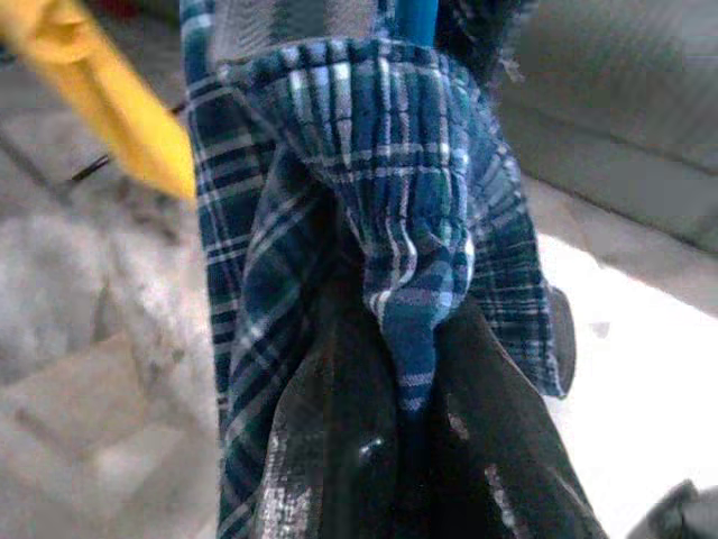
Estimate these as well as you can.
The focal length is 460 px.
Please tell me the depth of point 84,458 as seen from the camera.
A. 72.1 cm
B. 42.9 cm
A
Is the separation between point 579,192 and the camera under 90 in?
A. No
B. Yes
B
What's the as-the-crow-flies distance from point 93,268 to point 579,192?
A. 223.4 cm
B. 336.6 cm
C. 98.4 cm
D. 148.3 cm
C
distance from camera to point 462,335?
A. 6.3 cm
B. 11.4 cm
A
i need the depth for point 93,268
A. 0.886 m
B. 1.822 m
A
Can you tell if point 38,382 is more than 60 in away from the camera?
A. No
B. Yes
A
